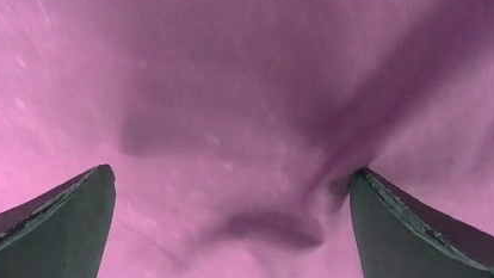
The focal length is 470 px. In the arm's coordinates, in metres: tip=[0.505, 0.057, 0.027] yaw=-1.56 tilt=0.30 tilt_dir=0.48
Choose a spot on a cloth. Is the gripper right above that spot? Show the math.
Cloth: pixel (240, 18)
Spot straight below the gripper: (237, 160)
Gap right in the picture: about 0.003 m
Gap up in the picture: about 0.051 m
Picture right, in the arm's axes = (cos(yaw), sin(yaw)) = (cos(-1.56), sin(-1.56)) = (0.011, -1.000)
Picture up, in the arm's axes = (-sin(yaw), cos(yaw)) = (1.000, 0.011)
Move = gap right * picture right + gap up * picture up = 0.003 * (0.011, -1.000) + 0.051 * (1.000, 0.011) = (0.051, -0.002) m
New position = tip + move = (0.505, 0.057) + (0.051, -0.002) = (0.556, 0.055) m
Distance to move = sqrt(0.051^2 + (-0.002)^2) = 0.051 m
Lined up (within 0.02 m)? 0.051 >= 0.02, so no
